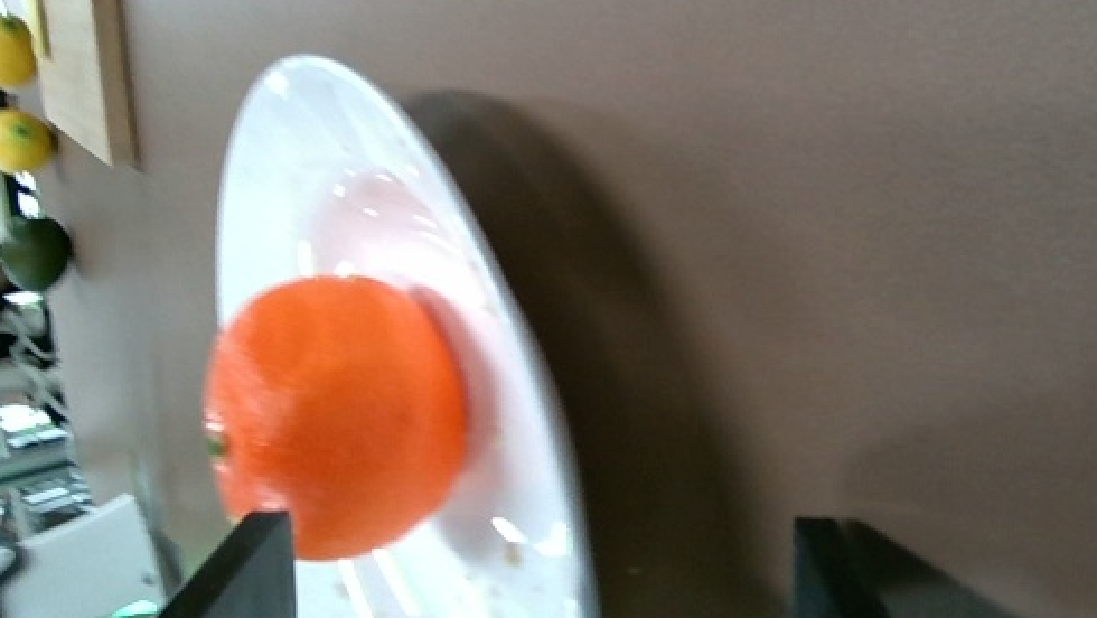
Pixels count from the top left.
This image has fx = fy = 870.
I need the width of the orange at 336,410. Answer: 5.9 cm.
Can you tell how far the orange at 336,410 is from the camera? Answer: 19.7 cm.
